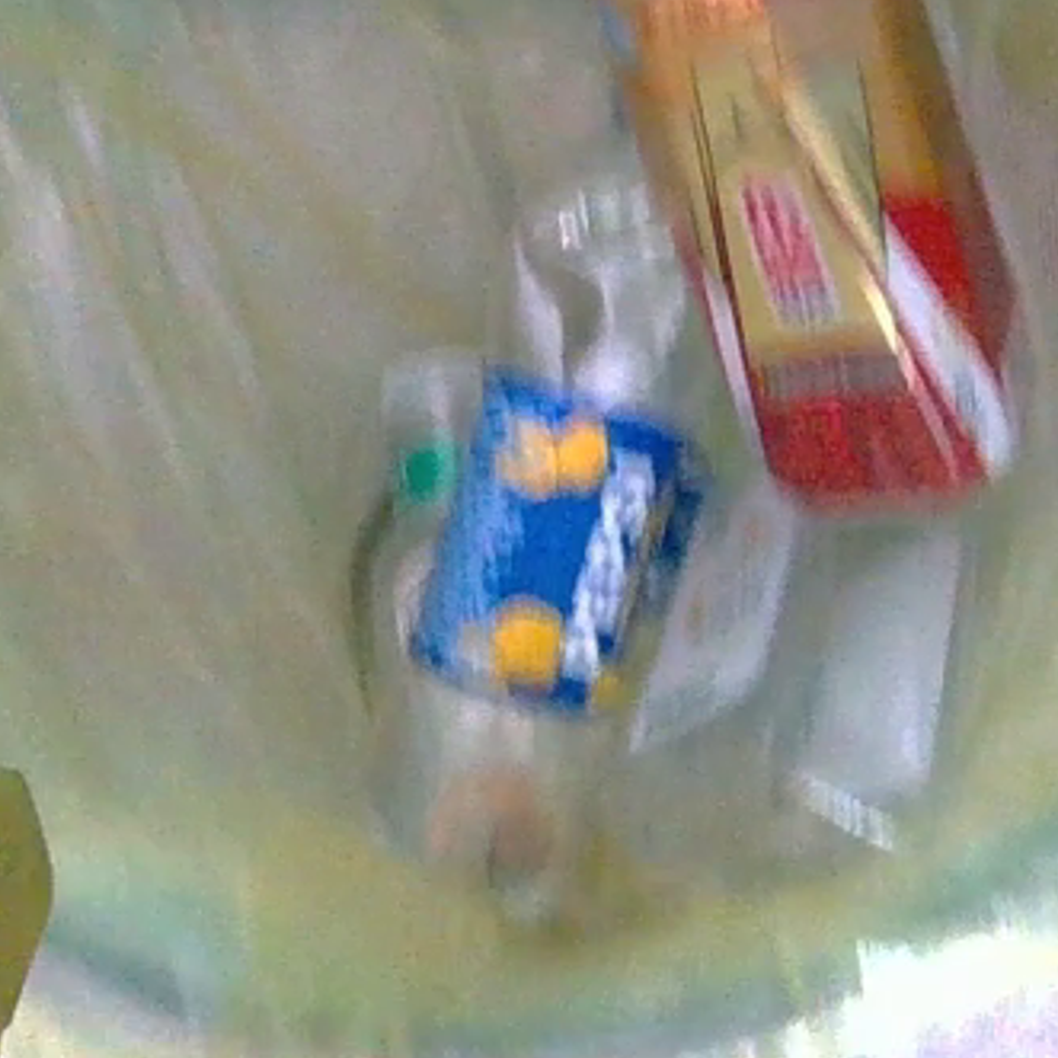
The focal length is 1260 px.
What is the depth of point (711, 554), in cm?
35.4
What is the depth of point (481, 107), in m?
0.35
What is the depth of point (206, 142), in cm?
30.1
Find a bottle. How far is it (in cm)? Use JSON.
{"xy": [787, 103], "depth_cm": 24.8}
